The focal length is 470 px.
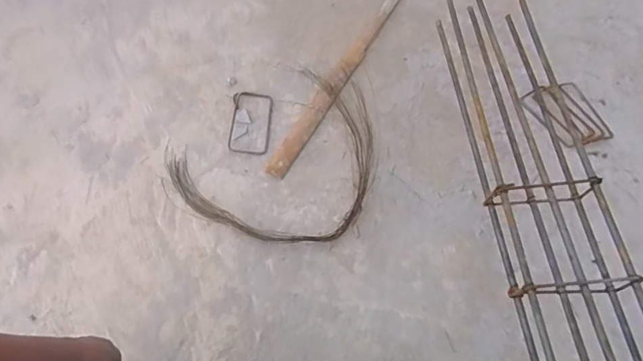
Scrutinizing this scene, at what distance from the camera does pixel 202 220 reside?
94.2 centimetres

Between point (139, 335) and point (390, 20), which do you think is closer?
point (139, 335)

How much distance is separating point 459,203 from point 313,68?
1.513 ft

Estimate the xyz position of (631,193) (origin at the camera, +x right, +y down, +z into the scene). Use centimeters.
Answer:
(61.2, 2.8, 96.7)

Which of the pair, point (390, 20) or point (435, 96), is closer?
point (435, 96)

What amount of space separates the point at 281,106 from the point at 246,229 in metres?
0.314

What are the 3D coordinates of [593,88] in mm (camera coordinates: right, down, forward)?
(599, -203, 1083)

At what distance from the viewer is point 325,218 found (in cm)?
91.8

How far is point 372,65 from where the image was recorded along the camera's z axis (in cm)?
111.6

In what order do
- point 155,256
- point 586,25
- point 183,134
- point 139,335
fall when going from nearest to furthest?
point 139,335, point 155,256, point 183,134, point 586,25

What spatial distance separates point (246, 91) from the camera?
42.57 inches

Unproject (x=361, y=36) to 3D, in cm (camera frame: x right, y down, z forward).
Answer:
(9.7, -35.3, 116.6)

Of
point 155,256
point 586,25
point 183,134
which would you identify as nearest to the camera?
point 155,256

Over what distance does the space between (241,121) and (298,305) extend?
1.435ft

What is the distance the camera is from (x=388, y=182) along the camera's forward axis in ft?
3.178

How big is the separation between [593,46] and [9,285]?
4.517 feet

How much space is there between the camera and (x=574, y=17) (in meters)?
1.201

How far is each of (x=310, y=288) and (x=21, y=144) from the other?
0.821 meters

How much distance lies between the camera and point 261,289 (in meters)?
0.855

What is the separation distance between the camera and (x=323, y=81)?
109.6 centimetres

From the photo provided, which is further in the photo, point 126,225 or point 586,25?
point 586,25

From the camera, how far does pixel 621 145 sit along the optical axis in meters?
1.012

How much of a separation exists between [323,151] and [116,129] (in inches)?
20.14
